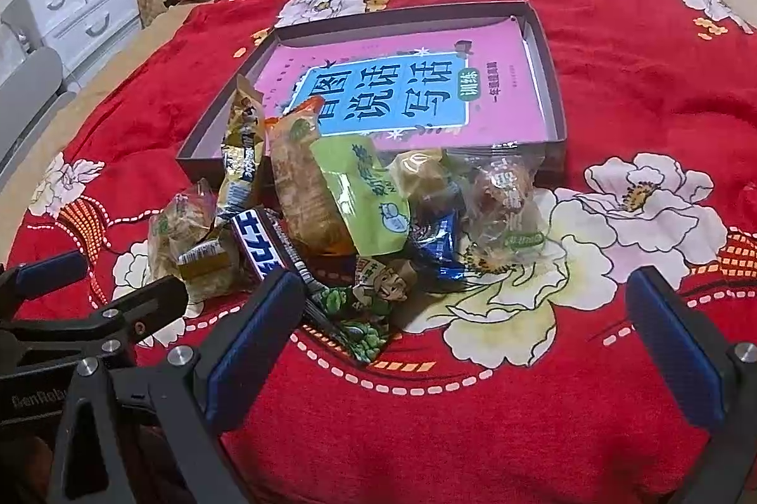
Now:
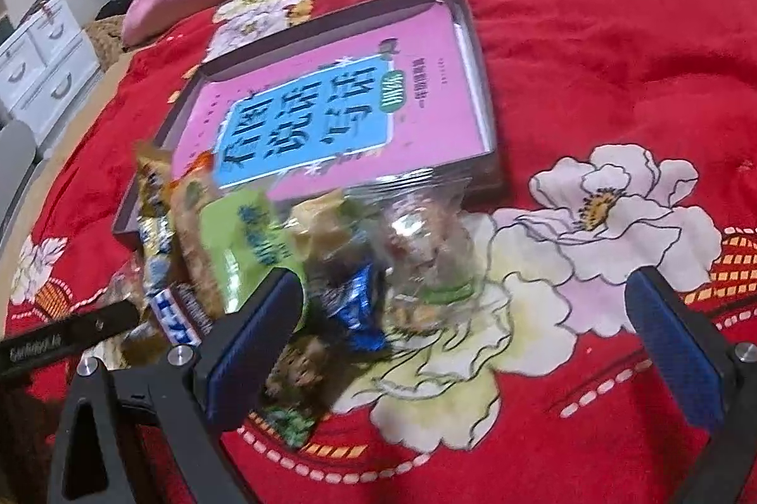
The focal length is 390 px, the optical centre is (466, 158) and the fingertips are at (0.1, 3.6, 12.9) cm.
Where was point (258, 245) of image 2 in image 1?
[368, 178]
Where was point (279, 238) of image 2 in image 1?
[384, 177]
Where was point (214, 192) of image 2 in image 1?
[318, 132]
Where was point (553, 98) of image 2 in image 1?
[602, 113]
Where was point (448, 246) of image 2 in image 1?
[528, 202]
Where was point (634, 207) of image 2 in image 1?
[665, 198]
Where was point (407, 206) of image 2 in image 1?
[502, 166]
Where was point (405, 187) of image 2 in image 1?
[497, 154]
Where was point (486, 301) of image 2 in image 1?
[547, 253]
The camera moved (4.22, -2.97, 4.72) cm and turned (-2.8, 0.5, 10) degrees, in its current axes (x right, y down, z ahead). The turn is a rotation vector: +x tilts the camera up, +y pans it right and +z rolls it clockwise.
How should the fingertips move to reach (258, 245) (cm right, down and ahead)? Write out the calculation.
Same point in image 1: (368, 178)
Lens distortion: too large to triangulate
Estimated depth ≈ 15.1 cm
Right of the camera ≈ -9.1 cm
Down from the camera ≈ 3.8 cm
Offset = (right, down, depth) - fingertips = (-9.1, 3.8, 15.1) - (0.1, 3.6, 12.9) = (-9.2, 0.2, 2.2) cm
Between the fingers? no
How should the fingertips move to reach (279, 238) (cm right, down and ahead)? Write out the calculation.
Same point in image 1: (384, 177)
Lens distortion: too large to triangulate
Estimated depth ≈ 16.0 cm
Right of the camera ≈ -8.5 cm
Down from the camera ≈ 3.6 cm
Offset = (right, down, depth) - fingertips = (-8.5, 3.6, 16.0) - (0.1, 3.6, 12.9) = (-8.6, 0.0, 3.1) cm
Between the fingers? no
